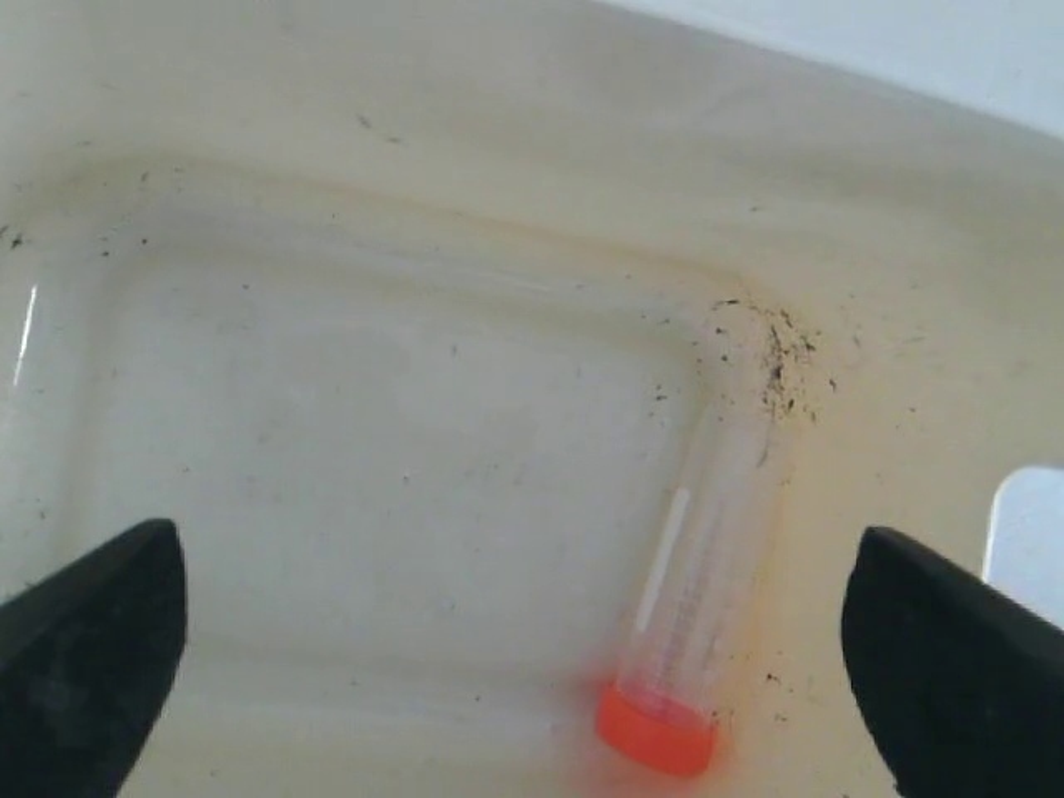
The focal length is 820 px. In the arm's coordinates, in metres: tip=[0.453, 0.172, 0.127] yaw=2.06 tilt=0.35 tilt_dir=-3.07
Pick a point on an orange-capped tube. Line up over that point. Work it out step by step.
Orange-capped tube: pixel (697, 582)
Going straight down, the gripper lands at: (457, 451)
Offset right in the image ≈ 0.075 m
Offset up in the image ≈ -0.040 m
Image right, in the arm's axes = (cos(yaw), sin(yaw)) = (cos(2.06), sin(2.06)) = (-0.470, 0.883)
Image up, in the arm's axes = (-sin(yaw), cos(yaw)) = (-0.883, -0.470)
Move = offset right × image right + offset up × image up = 0.075 × (-0.470, 0.883) + (-0.040) × (-0.883, -0.470) = (0.000, 0.085) m
Target = tip + move = (0.453, 0.172) + (0.000, 0.085) = (0.453, 0.257) m
Distance to move = √(0.000² + 0.085²) = 0.085 m
Already lined up (within 0.02 m)? 0.085 ≥ 0.02, so no
